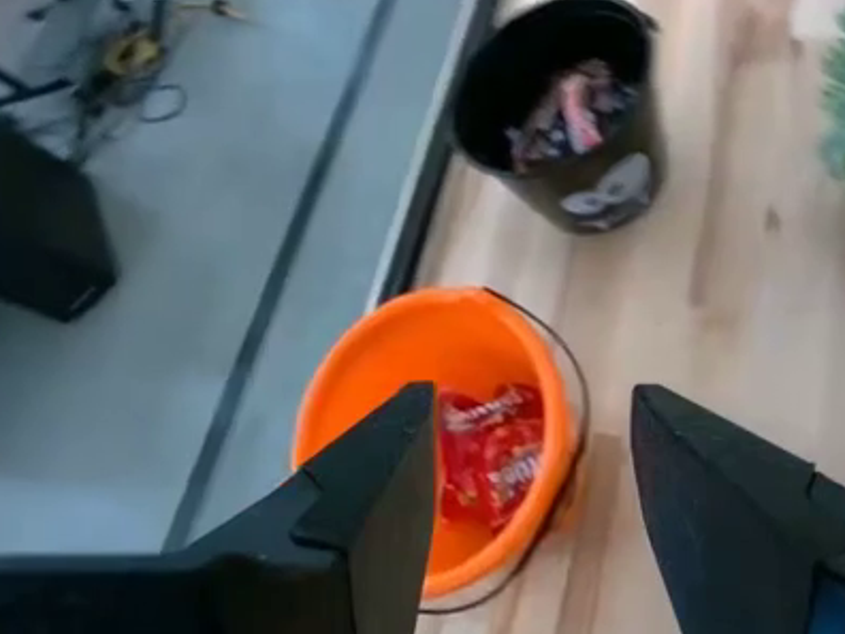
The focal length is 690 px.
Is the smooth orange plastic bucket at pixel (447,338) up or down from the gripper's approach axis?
Down
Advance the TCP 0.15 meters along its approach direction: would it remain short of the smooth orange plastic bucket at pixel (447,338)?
Yes
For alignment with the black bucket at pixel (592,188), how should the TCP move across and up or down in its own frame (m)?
0.067 meters right; 0.037 meters down
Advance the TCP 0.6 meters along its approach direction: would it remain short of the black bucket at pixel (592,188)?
No
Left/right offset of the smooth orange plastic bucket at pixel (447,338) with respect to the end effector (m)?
0.028 meters left
